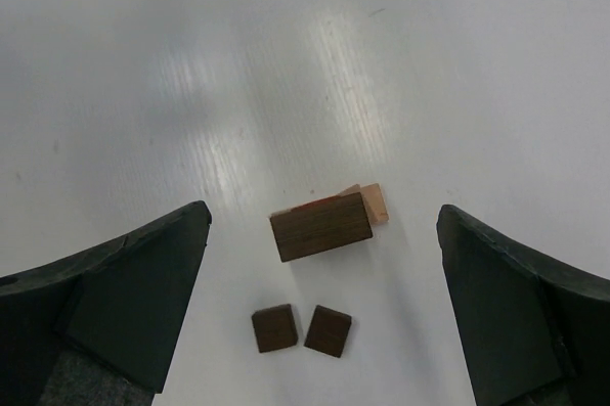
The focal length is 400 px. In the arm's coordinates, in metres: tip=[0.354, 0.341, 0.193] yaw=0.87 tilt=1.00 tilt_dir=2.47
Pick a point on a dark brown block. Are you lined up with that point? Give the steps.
Dark brown block: at (331, 325)
Where the gripper would land if lowered vertically: (335, 212)
Gap right in the image ≈ -0.007 m
Gap up in the image ≈ -0.085 m
Image right, in the arm's axes = (cos(yaw), sin(yaw)) = (cos(0.87), sin(0.87)) = (0.645, 0.764)
Image up, in the arm's axes = (-sin(yaw), cos(yaw)) = (-0.764, 0.645)
Move = gap right × image right + gap up × image up = -0.007 × (0.645, 0.764) + (-0.085) × (-0.764, 0.645) = (0.060, -0.060) m
New position = tip + move = (0.354, 0.341) + (0.060, -0.060) = (0.414, 0.281) m
Length of the move = √(0.060² + (-0.060)²) = 0.085 m
Lined up (within 0.02 m)? 0.085 ≥ 0.02, so no
